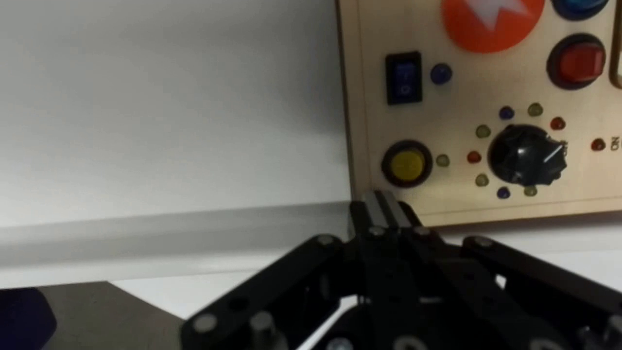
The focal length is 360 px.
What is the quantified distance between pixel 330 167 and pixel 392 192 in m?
0.038

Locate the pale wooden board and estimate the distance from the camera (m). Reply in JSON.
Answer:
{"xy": [457, 194], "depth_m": 0.169}

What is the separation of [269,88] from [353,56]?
0.160 feet

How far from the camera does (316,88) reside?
18.0cm

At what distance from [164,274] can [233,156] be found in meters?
0.071

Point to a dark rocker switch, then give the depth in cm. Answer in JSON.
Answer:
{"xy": [405, 77], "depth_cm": 15.2}

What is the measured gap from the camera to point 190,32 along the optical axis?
0.173 m

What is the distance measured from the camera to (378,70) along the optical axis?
0.153m

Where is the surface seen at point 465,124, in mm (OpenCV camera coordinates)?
(69, -23, 159)

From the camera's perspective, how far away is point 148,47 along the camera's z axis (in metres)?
0.175

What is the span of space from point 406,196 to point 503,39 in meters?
0.078

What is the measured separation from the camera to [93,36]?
174 mm

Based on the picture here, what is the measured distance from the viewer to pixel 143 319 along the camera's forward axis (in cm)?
102.4

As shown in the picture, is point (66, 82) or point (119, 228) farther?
point (119, 228)

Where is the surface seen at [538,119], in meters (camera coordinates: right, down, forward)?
(0.100, -0.025, 0.157)

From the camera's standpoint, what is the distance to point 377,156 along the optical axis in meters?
0.165

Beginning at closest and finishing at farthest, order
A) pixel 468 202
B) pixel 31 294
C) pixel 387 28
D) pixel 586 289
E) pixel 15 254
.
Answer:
1. pixel 586 289
2. pixel 387 28
3. pixel 468 202
4. pixel 15 254
5. pixel 31 294

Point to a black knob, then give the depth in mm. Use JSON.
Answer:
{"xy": [527, 154], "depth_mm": 151}

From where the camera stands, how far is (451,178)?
0.167 m

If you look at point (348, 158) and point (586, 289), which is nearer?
point (586, 289)

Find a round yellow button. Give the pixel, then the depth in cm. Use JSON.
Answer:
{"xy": [407, 165], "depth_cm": 16.3}
